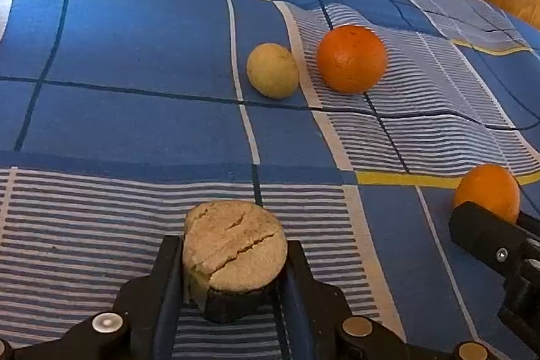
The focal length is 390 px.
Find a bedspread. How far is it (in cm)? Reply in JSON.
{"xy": [88, 102], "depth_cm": 16.4}
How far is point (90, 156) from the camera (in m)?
0.144
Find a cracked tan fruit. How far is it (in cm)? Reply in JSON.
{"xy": [233, 245], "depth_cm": 10.7}
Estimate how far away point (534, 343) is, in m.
0.065
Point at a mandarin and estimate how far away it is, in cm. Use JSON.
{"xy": [350, 53], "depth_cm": 19.5}
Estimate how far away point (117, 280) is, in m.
0.114
